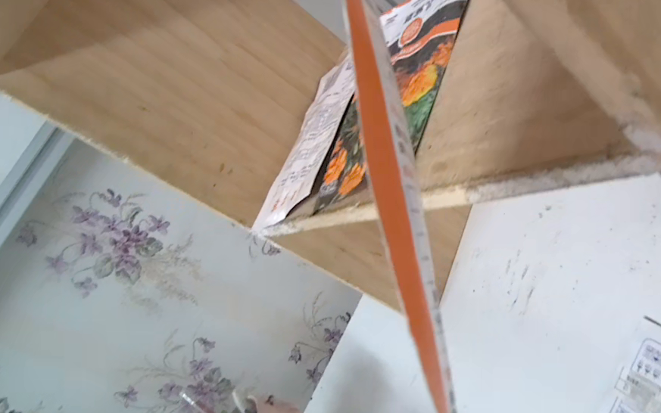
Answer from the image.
d_depth(the spot at (143, 190), the spot at (177, 86)): 8.9 inches
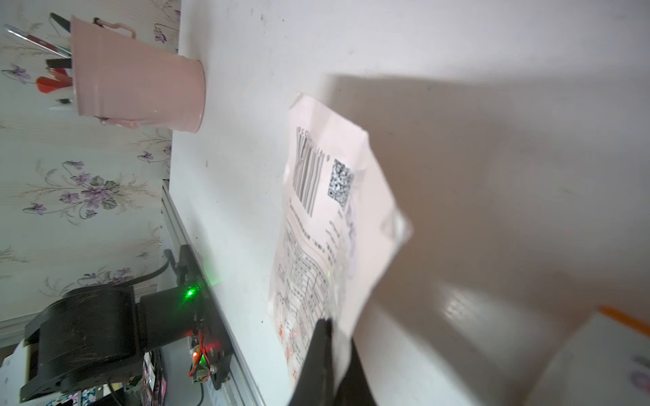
d_depth(the spot at (127, 265), the spot at (583, 307)): 18.4 inches
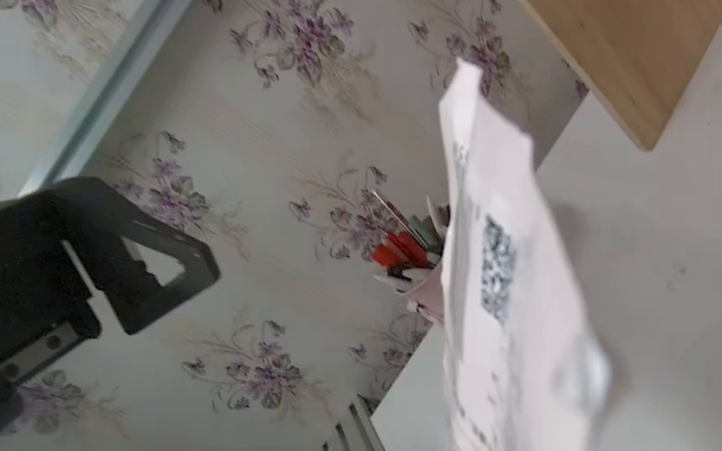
d_depth(the spot at (687, 344), the spot at (103, 221)): 3.5 inches
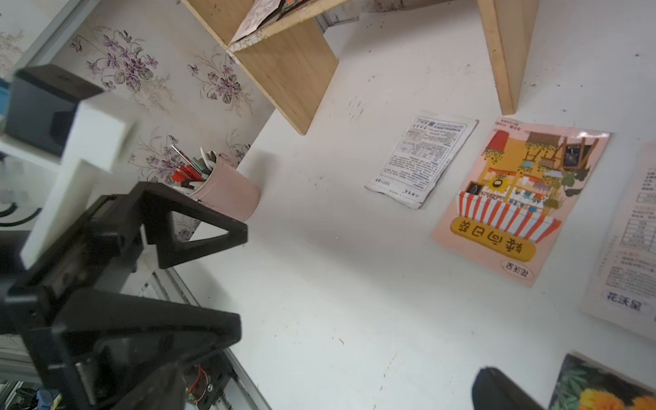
d_depth(the spot at (242, 63), the spot at (88, 388)): 14.9 inches
